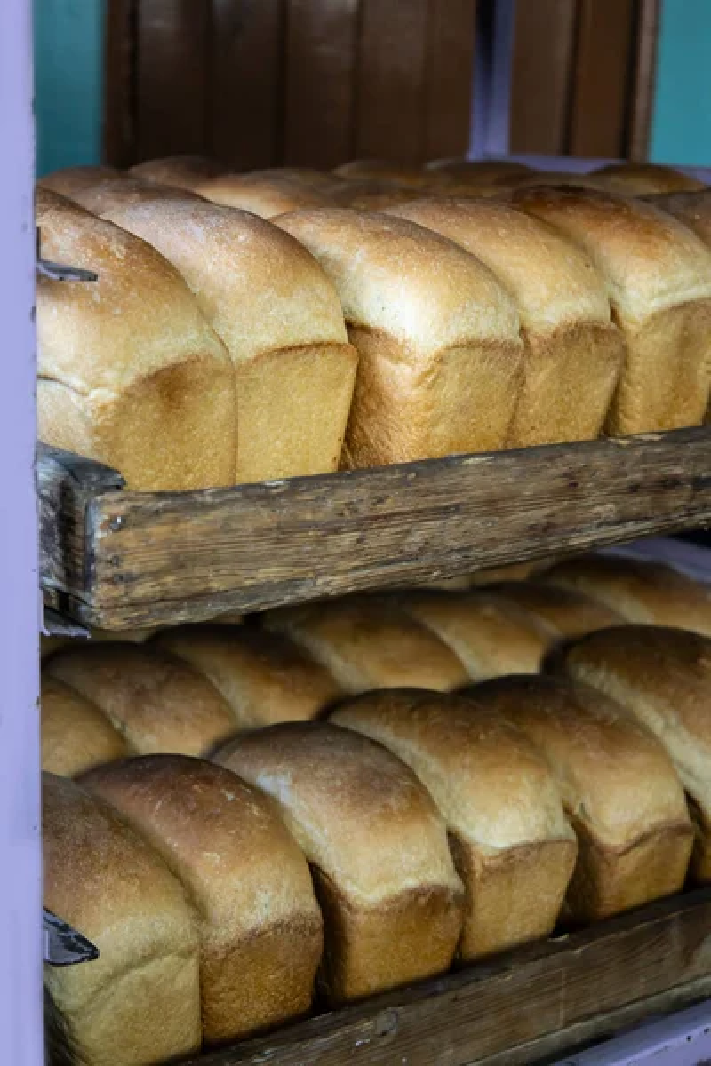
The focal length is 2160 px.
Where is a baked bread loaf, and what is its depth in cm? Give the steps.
Location: (130, 361)
Endpoints: (45, 190), (191, 485)
Size in pixels = √((191 - 45)² + (485 - 190)²) = 329 px
Real size ≈ 17.8 cm
Depth = focal length × real size / size in pixels = 2160 × 17.8 / 329 = 116.9 cm
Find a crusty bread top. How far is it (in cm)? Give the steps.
Location: (349, 807)
Endpoints: (253, 732), (457, 892)
Size in pixels = √((457 - 253)² + (892 - 732)²) = 259 px
Real size ≈ 16.2 cm
Depth = focal length × real size / size in pixels = 2160 × 16.2 / 259 = 135.1 cm
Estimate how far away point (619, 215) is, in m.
1.447
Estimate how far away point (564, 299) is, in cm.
137.1
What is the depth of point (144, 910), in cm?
122.4
